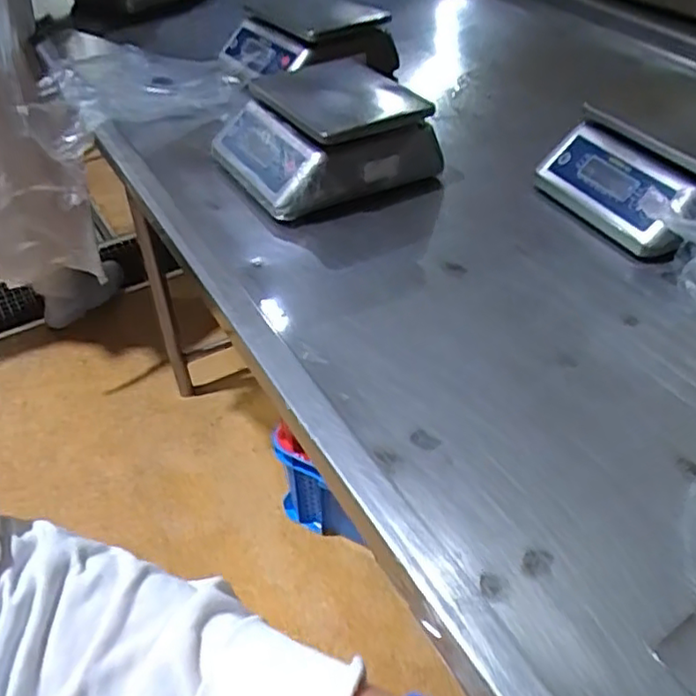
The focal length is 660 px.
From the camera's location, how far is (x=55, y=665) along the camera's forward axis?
22.3 cm

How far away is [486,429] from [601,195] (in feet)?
1.445

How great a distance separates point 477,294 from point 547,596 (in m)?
0.377

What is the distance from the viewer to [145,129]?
3.609 ft

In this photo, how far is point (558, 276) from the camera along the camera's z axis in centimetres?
84.5

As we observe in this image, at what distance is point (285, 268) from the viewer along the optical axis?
83.9 centimetres

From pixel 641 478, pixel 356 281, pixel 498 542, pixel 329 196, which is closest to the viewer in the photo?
pixel 498 542

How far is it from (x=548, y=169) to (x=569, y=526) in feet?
1.912

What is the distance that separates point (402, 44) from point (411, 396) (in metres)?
0.978

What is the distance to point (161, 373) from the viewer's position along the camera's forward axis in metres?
1.778

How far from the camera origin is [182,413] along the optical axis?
1.712 m

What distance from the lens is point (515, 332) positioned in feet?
2.448

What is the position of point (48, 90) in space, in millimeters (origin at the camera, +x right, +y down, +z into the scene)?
(-525, -452, 1154)

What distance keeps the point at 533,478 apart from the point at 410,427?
0.404 feet

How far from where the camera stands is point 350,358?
72.3 cm

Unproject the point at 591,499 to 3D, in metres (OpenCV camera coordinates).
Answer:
(0.219, 0.136, 0.593)

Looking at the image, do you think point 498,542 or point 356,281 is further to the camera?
point 356,281

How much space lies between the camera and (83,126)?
106.9 cm

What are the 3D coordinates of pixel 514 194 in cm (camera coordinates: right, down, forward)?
(25.3, -23.3, 100.9)

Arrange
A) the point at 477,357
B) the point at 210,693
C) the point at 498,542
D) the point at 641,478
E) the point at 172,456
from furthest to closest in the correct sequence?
the point at 172,456 → the point at 477,357 → the point at 641,478 → the point at 498,542 → the point at 210,693

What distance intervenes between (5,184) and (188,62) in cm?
45.5

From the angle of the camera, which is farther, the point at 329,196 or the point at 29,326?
the point at 29,326

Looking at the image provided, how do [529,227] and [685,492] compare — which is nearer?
[685,492]
